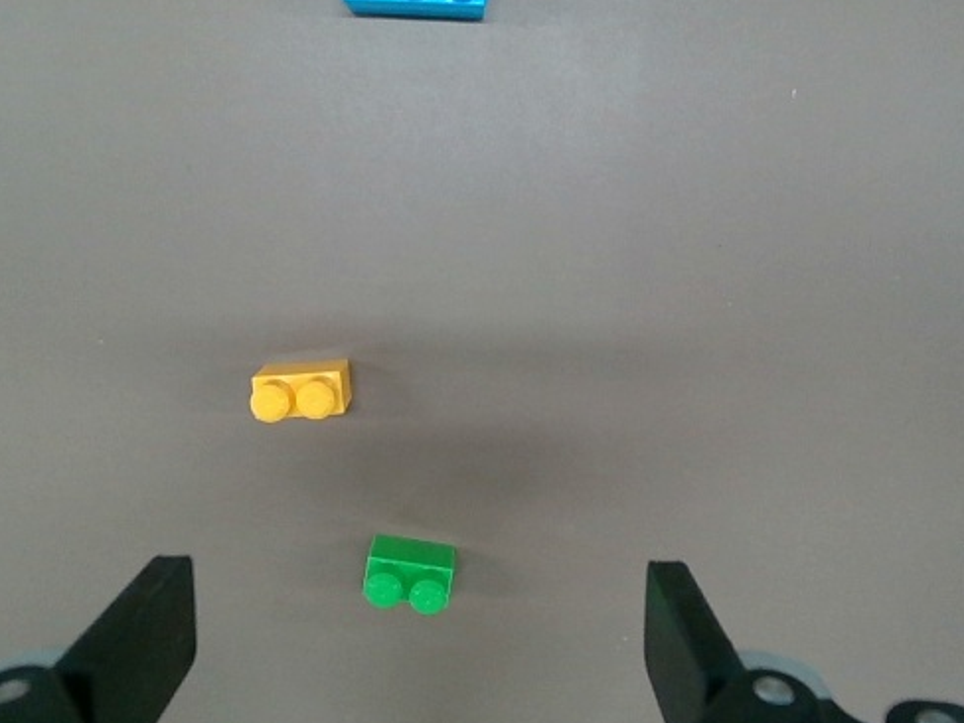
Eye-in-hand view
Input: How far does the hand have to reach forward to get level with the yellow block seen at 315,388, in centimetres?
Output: roughly 35.9cm
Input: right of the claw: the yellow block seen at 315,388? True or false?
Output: false
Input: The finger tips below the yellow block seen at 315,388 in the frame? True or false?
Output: true
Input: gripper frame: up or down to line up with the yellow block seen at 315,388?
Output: down
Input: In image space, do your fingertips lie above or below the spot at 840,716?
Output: above
